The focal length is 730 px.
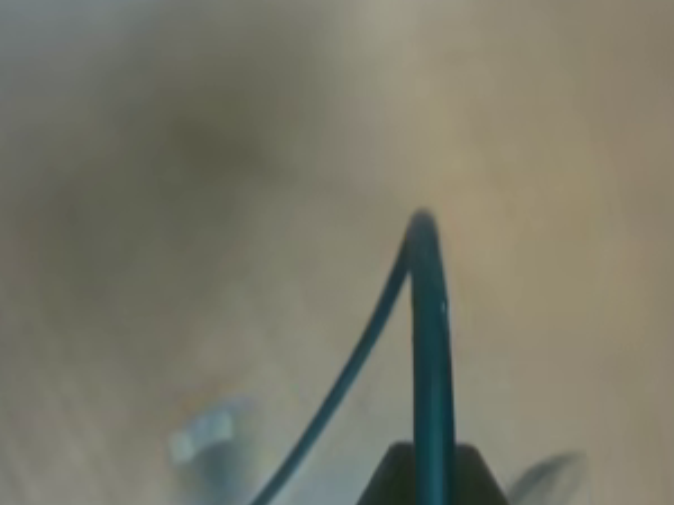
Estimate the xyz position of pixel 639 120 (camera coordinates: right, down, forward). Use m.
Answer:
(0.128, -0.056, 0.293)

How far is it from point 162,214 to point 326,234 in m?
0.058

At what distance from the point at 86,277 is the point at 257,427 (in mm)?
81

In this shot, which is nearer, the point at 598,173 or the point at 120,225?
the point at 120,225

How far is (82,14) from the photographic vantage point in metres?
0.250

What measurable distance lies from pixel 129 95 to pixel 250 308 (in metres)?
0.085

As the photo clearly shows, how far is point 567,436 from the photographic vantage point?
0.996ft

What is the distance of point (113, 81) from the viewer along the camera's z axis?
254 mm

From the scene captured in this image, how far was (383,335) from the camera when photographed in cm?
28.3

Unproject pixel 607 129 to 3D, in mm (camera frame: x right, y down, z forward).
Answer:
(113, -52, 291)

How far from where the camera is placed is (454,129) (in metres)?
0.278

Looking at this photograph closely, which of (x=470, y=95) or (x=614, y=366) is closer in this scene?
(x=470, y=95)

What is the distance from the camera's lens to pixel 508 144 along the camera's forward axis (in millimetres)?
283

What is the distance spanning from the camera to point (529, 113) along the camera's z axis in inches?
11.16

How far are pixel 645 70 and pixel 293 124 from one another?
151 mm

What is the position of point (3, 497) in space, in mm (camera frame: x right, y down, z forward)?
(-110, 81, 265)

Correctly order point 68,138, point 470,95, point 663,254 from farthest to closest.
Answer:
point 663,254
point 470,95
point 68,138

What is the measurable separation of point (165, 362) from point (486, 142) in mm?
144

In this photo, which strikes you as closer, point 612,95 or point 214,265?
point 214,265

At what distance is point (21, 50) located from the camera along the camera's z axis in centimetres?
24.8

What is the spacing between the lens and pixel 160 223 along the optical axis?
0.862ft

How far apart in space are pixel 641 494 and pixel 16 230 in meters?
0.273

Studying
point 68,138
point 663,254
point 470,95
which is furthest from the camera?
point 663,254
